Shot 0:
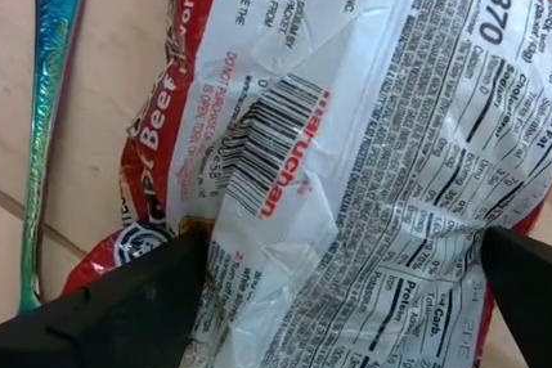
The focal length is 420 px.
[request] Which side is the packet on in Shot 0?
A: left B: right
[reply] B
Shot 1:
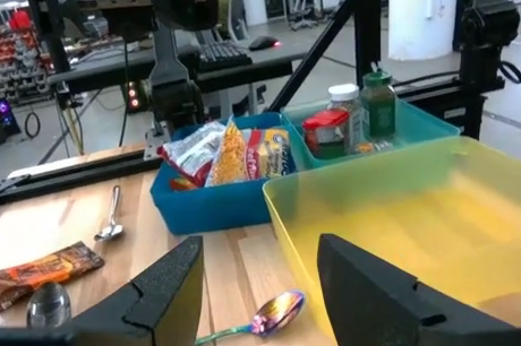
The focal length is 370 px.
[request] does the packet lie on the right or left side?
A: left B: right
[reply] A
